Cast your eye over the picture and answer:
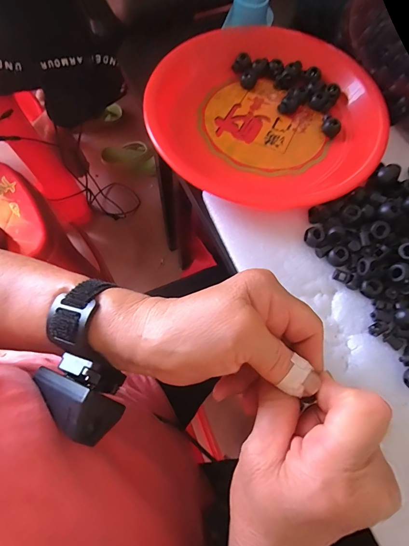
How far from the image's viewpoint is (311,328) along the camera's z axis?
200mm

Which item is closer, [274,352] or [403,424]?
[274,352]

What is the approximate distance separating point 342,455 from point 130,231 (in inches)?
40.77

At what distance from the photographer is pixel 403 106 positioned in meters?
0.325

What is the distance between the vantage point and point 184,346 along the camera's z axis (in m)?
0.177

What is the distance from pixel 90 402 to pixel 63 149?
79.6cm

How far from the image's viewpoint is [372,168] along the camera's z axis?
11.53 inches

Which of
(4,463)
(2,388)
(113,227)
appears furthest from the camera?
(113,227)

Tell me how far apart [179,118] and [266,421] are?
28.6 centimetres

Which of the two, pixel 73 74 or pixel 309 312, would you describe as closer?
pixel 309 312

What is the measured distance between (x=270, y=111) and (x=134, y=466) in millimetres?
351

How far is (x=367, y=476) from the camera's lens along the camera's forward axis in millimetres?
150

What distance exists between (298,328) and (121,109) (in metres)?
1.246

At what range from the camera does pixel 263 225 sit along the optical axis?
11.46 inches

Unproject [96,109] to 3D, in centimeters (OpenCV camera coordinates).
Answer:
(-25.0, -37.8, 75.8)

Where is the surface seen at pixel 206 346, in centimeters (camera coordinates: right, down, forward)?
(0.1, 3.9, 17.4)

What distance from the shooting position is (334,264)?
0.282m

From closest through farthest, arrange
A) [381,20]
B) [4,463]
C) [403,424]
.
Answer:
[4,463] → [403,424] → [381,20]

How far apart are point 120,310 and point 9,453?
0.310 ft

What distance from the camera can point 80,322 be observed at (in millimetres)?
200

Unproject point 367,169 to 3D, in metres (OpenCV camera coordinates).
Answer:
(0.146, -0.093, 0.293)

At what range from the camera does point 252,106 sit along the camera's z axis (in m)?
0.343

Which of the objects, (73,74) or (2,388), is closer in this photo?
(2,388)
